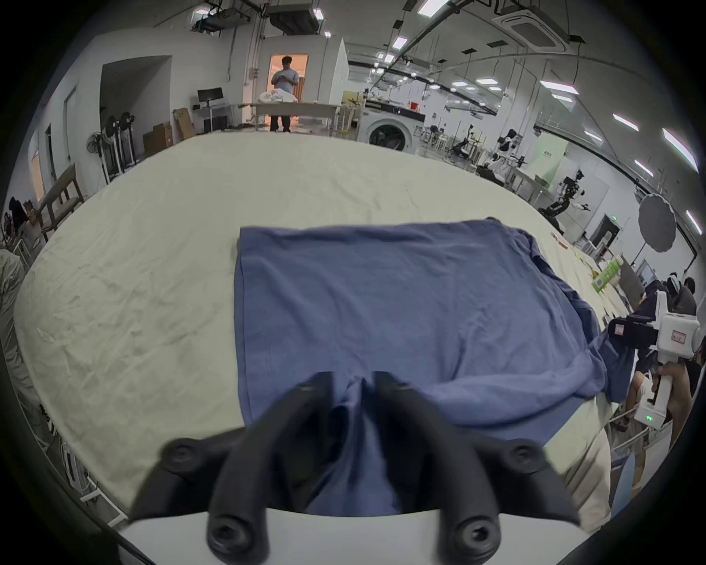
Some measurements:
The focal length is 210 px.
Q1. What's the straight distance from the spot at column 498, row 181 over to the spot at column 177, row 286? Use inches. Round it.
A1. 215 inches.

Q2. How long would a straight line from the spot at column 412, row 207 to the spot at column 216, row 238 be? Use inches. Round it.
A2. 13 inches.

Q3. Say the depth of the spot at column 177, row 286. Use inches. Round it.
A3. 6 inches.

